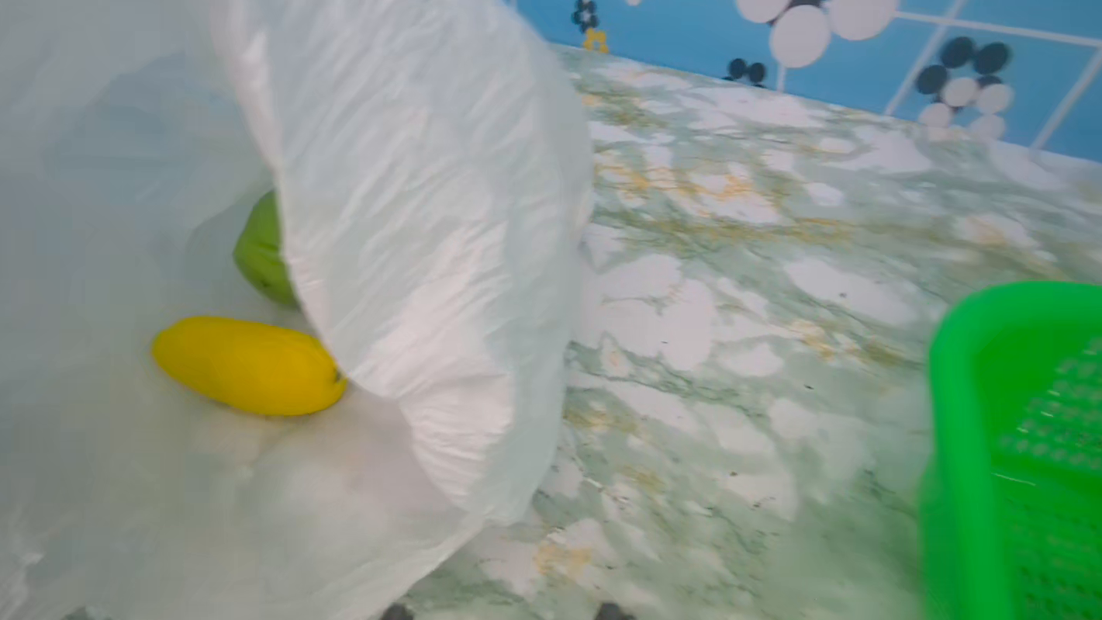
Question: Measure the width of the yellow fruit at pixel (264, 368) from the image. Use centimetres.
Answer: 5.3 centimetres.

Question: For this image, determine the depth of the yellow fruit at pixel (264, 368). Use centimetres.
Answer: 31.6 centimetres.

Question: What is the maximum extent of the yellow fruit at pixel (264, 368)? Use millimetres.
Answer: 129 millimetres.

